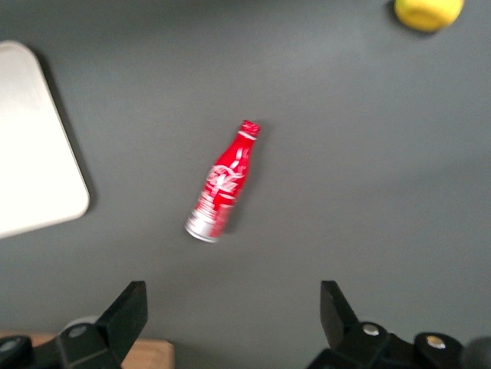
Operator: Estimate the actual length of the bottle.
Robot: Around 18.7 centimeters.
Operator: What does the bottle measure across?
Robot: Around 5.3 centimeters.
